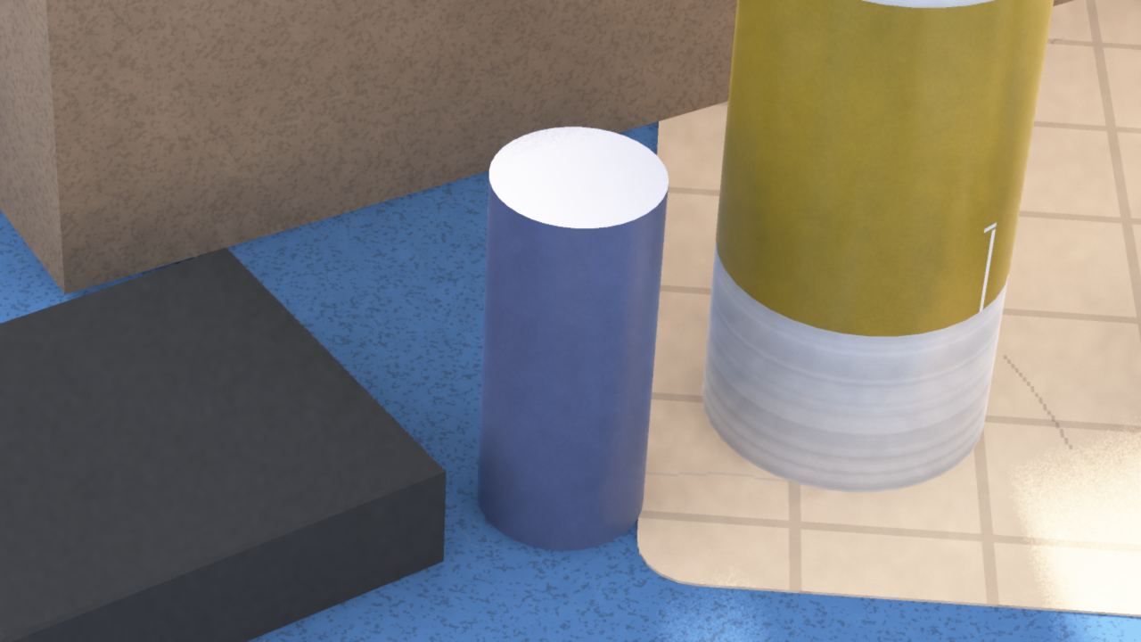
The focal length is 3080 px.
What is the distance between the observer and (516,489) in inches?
23.81

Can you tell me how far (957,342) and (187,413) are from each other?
153 millimetres

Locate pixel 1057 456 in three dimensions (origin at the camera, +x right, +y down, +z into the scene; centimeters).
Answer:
(10.1, 2.8, 64.2)

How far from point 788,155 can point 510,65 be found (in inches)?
5.08

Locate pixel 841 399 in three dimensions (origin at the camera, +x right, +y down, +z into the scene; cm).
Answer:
(5.4, 1.6, 61.5)

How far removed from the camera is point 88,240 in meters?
0.666

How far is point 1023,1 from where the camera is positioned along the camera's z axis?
0.569m

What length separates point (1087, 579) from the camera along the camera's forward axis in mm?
611

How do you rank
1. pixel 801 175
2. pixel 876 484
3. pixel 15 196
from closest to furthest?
pixel 801 175, pixel 876 484, pixel 15 196

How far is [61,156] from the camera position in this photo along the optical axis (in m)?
0.650

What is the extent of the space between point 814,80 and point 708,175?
0.475ft

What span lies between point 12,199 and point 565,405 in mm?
162

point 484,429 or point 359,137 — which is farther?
point 359,137

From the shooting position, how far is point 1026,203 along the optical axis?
716 mm

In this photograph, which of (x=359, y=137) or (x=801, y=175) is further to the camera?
(x=359, y=137)

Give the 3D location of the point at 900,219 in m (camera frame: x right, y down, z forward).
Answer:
(0.063, -0.019, 0.589)

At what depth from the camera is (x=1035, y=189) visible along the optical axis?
0.721 meters

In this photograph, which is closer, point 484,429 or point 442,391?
point 484,429

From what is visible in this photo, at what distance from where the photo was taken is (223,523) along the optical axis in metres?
0.576

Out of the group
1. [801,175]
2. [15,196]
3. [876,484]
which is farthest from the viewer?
[15,196]

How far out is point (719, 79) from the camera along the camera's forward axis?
0.740 m

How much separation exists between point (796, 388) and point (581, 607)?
0.063 m

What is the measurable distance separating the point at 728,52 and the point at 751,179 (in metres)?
0.141
